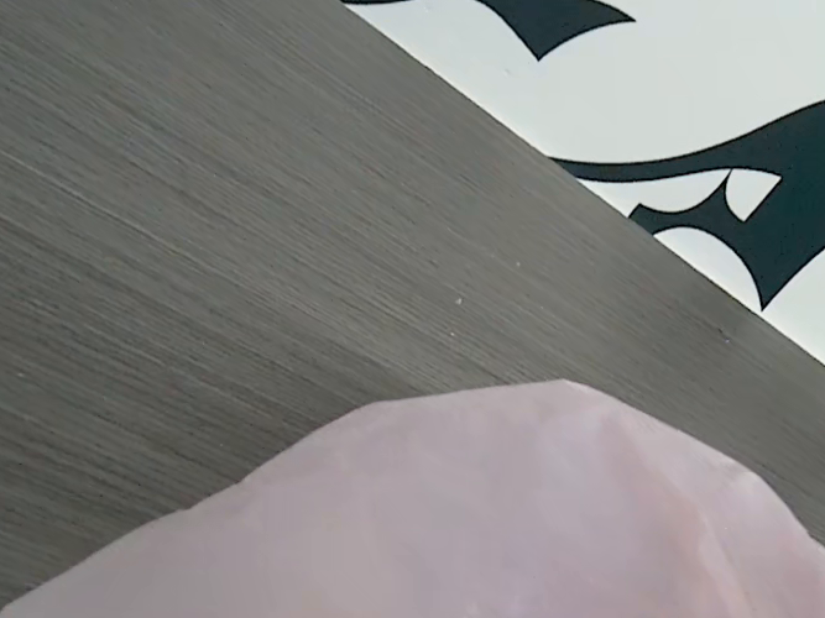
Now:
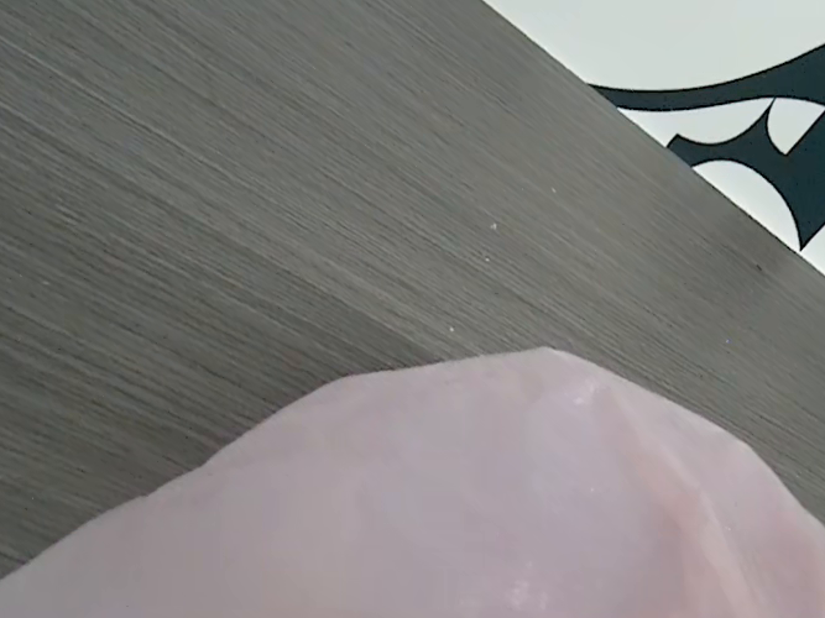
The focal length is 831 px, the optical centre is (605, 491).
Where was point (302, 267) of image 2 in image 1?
[271, 349]
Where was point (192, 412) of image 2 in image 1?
[161, 494]
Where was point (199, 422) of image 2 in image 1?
[168, 504]
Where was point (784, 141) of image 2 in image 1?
[742, 209]
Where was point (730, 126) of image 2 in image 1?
[689, 196]
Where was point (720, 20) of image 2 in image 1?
[676, 98]
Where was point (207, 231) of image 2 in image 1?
[178, 318]
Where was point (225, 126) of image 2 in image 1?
[197, 216]
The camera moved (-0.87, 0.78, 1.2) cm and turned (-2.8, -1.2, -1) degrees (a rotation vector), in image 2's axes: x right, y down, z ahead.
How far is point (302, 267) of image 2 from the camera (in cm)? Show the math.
Match in image 1: (271, 349)
Lens distortion: small, but non-square pixels can throw off triangulation
Depth ≈ 29.4 cm
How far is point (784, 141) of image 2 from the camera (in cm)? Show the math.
Match in image 1: (742, 209)
Lens distortion: small, but non-square pixels can throw off triangulation
Depth ≈ 53.4 cm
